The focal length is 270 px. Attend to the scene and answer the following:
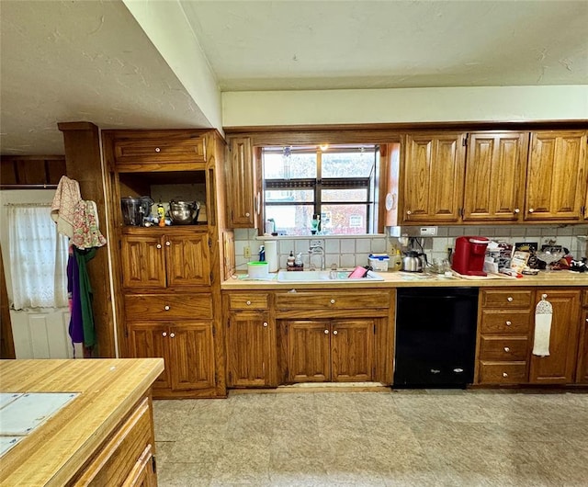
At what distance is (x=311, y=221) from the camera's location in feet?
9.21

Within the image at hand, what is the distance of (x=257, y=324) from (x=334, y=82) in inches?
80.1

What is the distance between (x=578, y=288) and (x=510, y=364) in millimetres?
802

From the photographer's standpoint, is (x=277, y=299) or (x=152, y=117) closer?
(x=152, y=117)

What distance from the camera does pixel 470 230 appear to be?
2.65 meters

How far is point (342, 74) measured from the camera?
2.01 metres

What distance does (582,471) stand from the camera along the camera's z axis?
154cm

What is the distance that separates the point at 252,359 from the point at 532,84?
320cm

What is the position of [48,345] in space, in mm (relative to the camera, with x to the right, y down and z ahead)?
(-2346, 978, 2561)

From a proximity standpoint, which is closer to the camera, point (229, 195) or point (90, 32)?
point (90, 32)

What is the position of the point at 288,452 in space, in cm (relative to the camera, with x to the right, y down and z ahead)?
(-3, 131, 168)

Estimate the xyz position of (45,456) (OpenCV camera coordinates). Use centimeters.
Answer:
(-55, 47, 60)

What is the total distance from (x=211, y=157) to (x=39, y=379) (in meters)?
1.61

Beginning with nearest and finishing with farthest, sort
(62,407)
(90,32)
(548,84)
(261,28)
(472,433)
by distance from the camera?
(62,407)
(90,32)
(261,28)
(472,433)
(548,84)

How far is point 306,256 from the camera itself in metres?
2.73

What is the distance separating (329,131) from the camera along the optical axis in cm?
232

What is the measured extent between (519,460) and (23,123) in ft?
12.4

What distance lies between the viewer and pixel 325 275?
2.58m

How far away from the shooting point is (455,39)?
1629 millimetres

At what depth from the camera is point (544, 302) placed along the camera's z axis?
7.03ft

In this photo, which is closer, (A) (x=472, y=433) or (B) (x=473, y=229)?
(A) (x=472, y=433)

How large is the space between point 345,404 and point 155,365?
64.4 inches

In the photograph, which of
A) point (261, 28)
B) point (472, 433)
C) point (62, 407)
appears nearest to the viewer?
point (62, 407)
